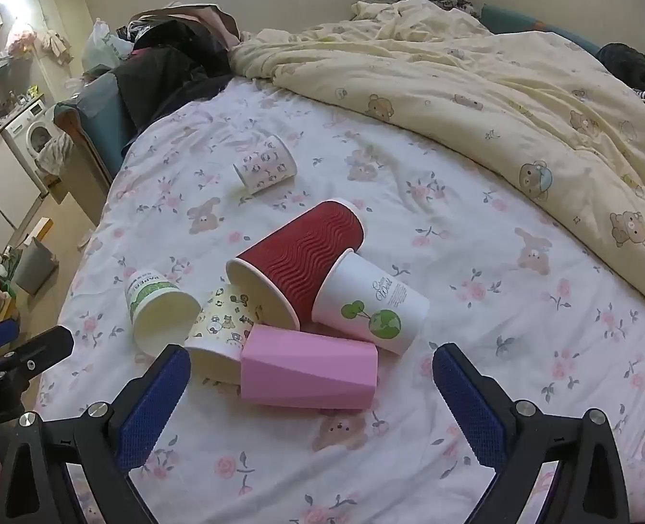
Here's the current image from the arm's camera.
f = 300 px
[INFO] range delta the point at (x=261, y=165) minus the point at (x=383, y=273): 0.139 m
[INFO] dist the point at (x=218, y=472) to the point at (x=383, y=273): 0.216 m
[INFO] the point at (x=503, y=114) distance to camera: 0.364 m
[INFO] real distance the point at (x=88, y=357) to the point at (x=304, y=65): 0.688 m
